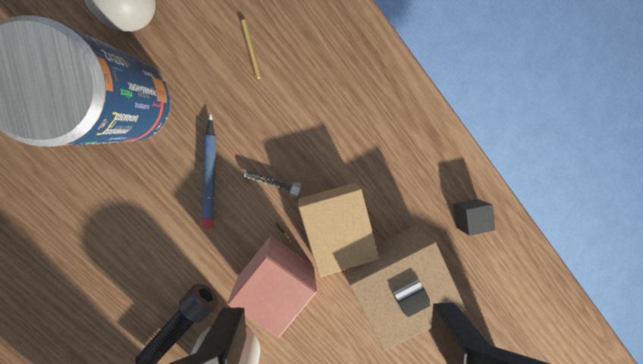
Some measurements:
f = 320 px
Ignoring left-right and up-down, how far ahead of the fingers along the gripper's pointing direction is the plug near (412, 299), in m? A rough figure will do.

Around 0.12 metres

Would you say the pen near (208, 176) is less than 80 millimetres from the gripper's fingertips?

No

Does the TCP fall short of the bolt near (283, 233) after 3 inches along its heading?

Yes

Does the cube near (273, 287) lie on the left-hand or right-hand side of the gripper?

Left

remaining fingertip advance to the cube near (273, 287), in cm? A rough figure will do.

Around 12 centimetres

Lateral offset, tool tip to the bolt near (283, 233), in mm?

41 millimetres to the left

